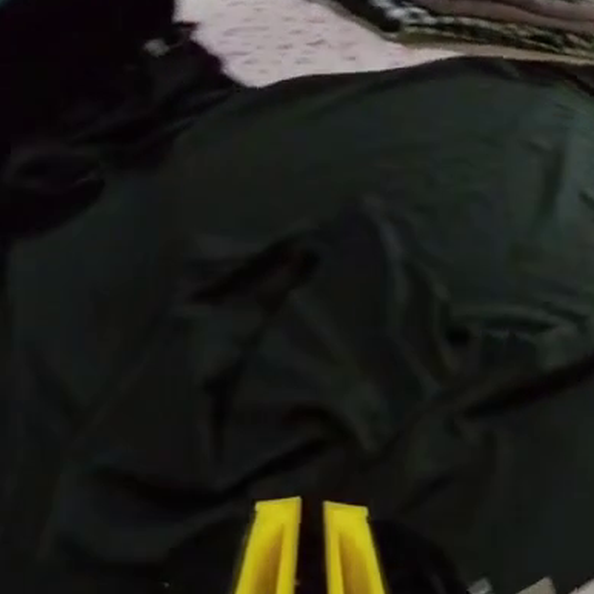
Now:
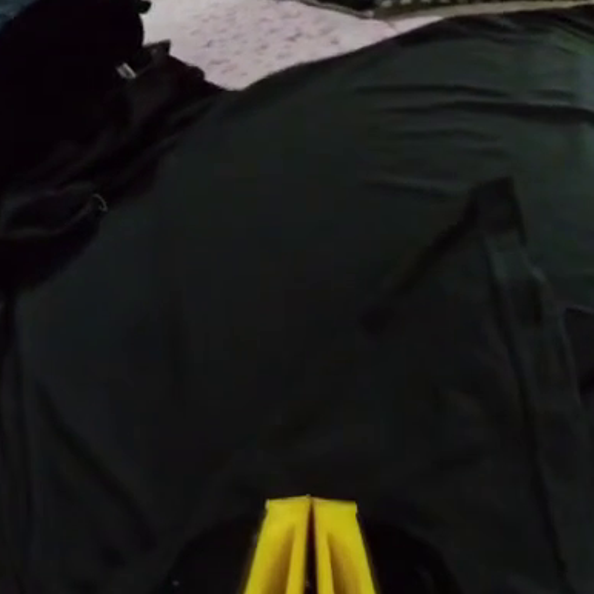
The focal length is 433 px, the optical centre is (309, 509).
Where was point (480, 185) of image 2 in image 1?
[458, 219]
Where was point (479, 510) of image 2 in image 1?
[415, 495]
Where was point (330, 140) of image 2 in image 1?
[332, 152]
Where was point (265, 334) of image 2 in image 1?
[250, 321]
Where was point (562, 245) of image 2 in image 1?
[519, 284]
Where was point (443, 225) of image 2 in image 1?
[420, 250]
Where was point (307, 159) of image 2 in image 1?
[308, 166]
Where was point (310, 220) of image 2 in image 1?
[303, 225]
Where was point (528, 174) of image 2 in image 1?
[502, 216]
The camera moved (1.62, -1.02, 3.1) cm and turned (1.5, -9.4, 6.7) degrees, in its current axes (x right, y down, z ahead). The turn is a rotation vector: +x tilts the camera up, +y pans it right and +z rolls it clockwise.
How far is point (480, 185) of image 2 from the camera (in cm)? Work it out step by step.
In image 1: (458, 219)
Lens distortion: too large to triangulate
Depth by eye ≈ 21.9 cm
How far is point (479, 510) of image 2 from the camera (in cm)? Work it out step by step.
In image 1: (415, 495)
Lens distortion: too large to triangulate
Depth by eye ≈ 18.2 cm
